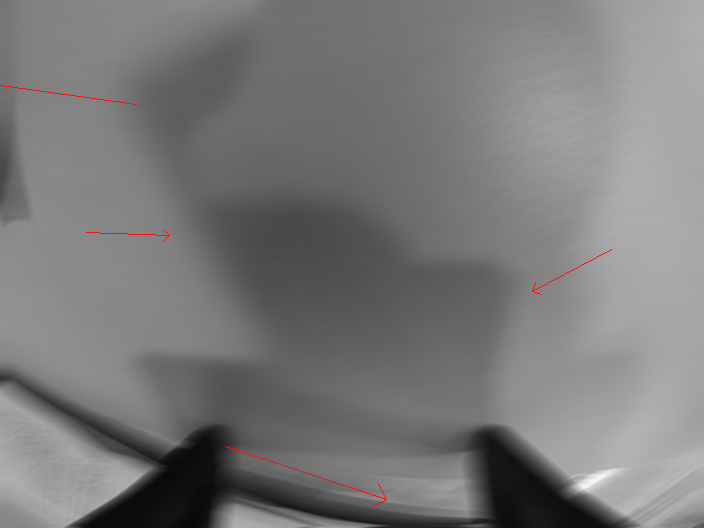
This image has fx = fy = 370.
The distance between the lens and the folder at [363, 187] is 56 millimeters.
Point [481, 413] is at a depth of 85 millimeters.
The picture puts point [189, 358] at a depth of 76 millimeters.
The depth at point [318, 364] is 76 millimeters.
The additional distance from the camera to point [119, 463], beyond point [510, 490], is 29 millimeters.
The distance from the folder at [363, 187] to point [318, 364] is 39 millimeters.
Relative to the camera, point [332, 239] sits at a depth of 60 millimeters.
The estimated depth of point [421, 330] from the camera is 70 millimeters.
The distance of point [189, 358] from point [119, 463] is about 69 millimeters.
